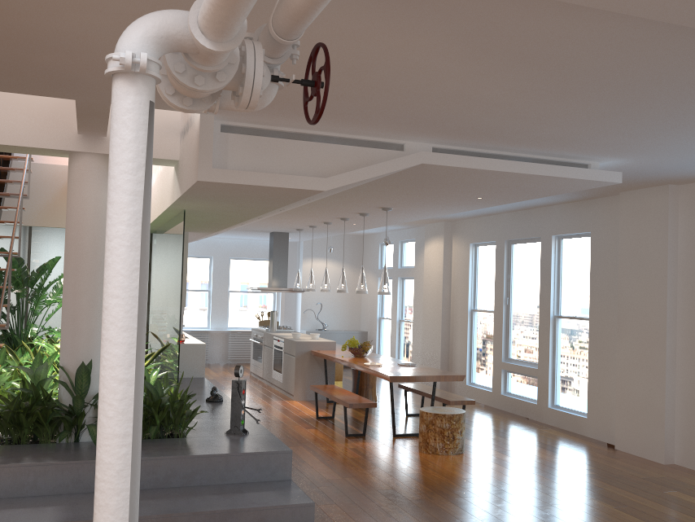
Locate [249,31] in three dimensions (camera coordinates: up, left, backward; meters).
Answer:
(1.01, 0.43, -3.17)

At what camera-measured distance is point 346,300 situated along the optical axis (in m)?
15.0

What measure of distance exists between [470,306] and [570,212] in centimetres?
269

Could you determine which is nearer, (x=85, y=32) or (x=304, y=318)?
(x=85, y=32)

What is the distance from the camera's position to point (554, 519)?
512cm

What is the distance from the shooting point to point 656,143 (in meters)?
5.18

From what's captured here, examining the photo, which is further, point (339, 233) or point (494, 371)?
point (339, 233)

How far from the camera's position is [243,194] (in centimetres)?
534

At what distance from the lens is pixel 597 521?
5.09m

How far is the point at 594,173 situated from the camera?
5789mm

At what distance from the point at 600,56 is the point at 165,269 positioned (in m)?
5.66

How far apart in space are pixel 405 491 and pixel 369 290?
357 inches

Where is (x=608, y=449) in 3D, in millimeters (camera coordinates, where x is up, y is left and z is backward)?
(-1971, -2735, -7530)

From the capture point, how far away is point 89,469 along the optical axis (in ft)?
16.2

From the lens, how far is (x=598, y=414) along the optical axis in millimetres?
7997

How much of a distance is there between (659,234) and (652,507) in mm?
2791

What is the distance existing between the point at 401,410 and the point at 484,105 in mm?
6067

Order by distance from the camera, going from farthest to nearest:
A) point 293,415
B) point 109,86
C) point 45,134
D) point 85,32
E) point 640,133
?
point 293,415 > point 45,134 > point 640,133 > point 109,86 > point 85,32

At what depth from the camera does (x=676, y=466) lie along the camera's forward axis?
22.5 ft

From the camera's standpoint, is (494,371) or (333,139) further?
(494,371)

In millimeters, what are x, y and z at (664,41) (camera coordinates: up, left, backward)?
(950, -1371, -3112)

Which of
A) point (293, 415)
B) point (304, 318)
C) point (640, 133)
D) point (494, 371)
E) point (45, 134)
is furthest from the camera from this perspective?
point (304, 318)

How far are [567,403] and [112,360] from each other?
773 cm
